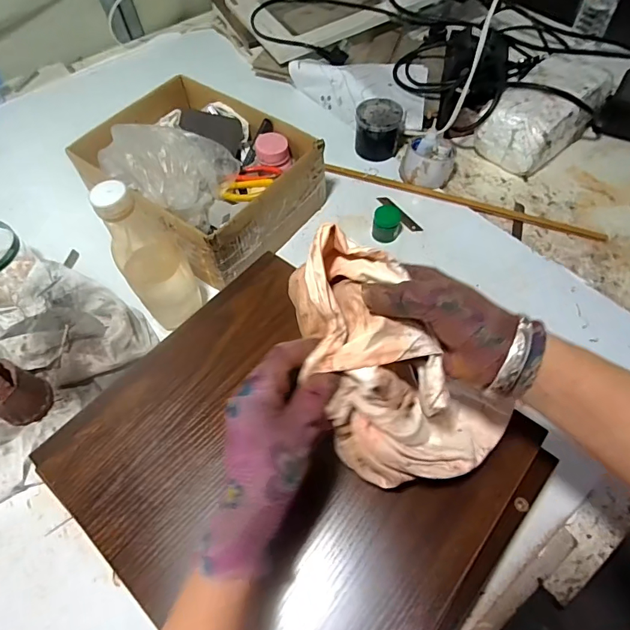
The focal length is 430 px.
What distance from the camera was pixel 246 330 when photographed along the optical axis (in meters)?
0.490

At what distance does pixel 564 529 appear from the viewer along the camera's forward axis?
45.0cm

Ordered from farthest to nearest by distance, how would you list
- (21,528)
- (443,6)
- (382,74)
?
(443,6) → (382,74) → (21,528)

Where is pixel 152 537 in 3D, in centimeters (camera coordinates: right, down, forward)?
(-14.5, 19.7, 38.1)

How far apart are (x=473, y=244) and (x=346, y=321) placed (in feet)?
1.479

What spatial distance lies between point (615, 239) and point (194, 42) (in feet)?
3.130

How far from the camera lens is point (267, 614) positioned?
349mm

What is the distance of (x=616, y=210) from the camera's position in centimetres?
73.5

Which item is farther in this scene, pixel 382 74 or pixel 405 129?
pixel 382 74

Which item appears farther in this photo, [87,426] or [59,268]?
[59,268]

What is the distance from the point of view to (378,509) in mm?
384

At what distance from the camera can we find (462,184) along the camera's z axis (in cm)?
78.4

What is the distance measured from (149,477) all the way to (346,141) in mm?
740

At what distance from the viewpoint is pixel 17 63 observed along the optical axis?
0.993m

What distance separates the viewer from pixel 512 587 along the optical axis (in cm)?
42.7

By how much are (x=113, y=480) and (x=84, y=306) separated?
0.322 m

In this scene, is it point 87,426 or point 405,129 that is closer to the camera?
point 87,426

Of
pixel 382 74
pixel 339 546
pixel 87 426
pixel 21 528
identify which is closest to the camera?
pixel 339 546

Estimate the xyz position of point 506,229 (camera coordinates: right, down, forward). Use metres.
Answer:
(0.320, -0.143, 0.716)

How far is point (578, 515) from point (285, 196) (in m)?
0.536

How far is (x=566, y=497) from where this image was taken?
46.6 centimetres

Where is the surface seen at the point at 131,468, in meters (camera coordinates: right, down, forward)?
(-0.178, 0.149, 0.416)

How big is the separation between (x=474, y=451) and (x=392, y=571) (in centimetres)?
12.2
